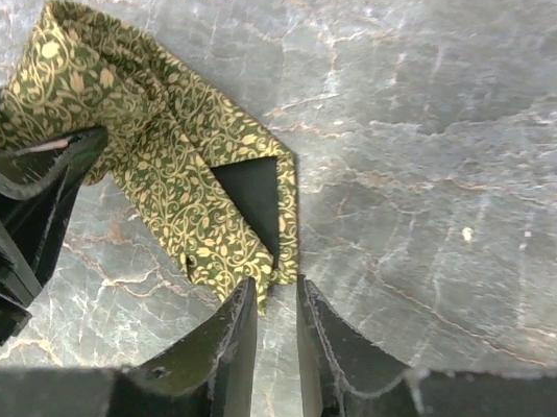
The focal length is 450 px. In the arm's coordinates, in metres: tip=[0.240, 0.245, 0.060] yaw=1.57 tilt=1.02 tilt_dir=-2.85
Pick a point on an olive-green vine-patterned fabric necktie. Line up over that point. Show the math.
Olive-green vine-patterned fabric necktie: pixel (96, 77)
Spot straight below the gripper: (327, 284)
Error right in the image ~ -0.070 m
Error up in the image ~ 0.080 m
Image right, in the arm's axes = (cos(yaw), sin(yaw)) = (cos(1.57), sin(1.57)) = (0.001, 1.000)
Image up, in the arm's axes = (-sin(yaw), cos(yaw)) = (-1.000, 0.001)
Move = error right * image right + error up * image up = -0.070 * (0.001, 1.000) + 0.080 * (-1.000, 0.001) = (-0.080, -0.070) m
Goal = tip + move = (0.240, 0.245) + (-0.080, -0.070) = (0.160, 0.175) m
Length of the move = sqrt((-0.080)**2 + (-0.070)**2) = 0.106 m
Lined up already (within 0.02 m)? 0.106 >= 0.02, so no
